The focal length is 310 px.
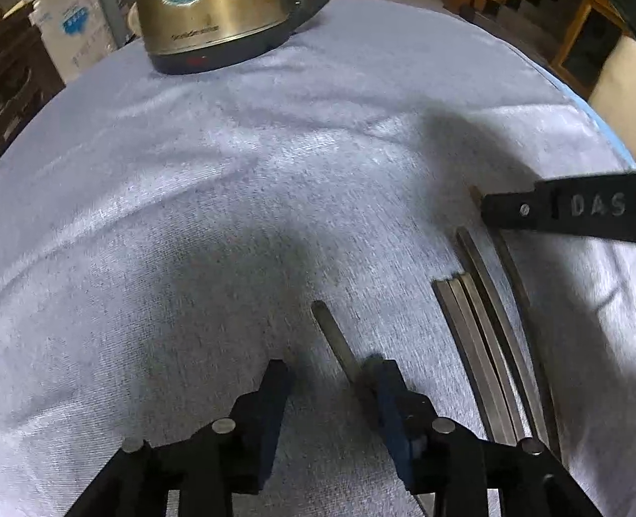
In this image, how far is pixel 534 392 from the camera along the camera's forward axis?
0.378 ft

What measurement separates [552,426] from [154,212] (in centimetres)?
25.1

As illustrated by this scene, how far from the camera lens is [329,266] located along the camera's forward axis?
0.473 feet

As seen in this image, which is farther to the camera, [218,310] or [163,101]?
[163,101]

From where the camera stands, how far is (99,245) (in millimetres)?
151

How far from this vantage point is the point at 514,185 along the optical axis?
0.171m

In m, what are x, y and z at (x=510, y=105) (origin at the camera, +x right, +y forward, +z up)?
(0.175, 0.217, 0.148)

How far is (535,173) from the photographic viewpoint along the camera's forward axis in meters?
0.178

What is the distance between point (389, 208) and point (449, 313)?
0.205ft

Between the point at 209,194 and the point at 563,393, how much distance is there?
0.227 meters

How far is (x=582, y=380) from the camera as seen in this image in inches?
4.54

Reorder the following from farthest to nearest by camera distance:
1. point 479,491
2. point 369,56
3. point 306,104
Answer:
point 369,56 > point 306,104 > point 479,491

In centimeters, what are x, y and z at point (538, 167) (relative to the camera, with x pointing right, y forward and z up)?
(16.5, 18.2, 7.5)

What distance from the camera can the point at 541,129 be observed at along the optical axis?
0.675 feet

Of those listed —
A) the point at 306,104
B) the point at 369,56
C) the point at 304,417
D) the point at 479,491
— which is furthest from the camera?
the point at 369,56

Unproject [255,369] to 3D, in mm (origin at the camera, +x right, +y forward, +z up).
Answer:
(-27, 124, -47)

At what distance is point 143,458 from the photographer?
5.9cm

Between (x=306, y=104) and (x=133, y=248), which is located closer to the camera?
(x=133, y=248)

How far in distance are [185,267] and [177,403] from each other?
0.066 m

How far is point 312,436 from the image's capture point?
0.111 metres

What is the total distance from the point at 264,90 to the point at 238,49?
77mm

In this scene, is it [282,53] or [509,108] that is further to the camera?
[282,53]
